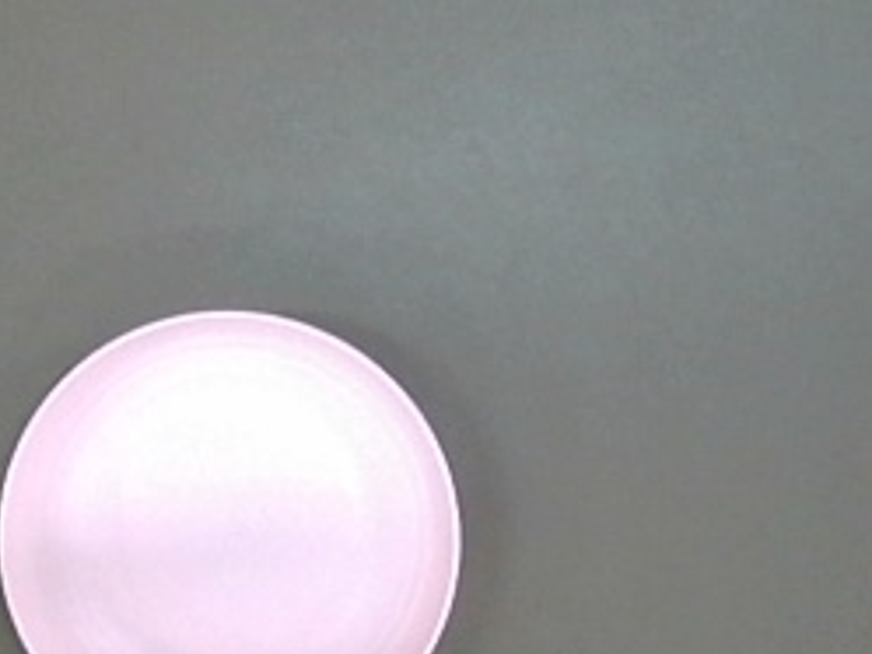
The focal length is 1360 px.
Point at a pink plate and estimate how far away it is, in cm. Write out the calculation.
Location: (225, 515)
Edge pixels: (1, 540), (457, 540)
Apparent span = 457 - 1 = 456 px
Real span ≈ 19.5 cm
Distance = focal length × real span / apparent span = 1360 × 19.5 / 456 = 58.2 cm
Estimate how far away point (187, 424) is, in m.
0.59
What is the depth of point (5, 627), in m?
0.60
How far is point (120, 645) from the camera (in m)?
0.59
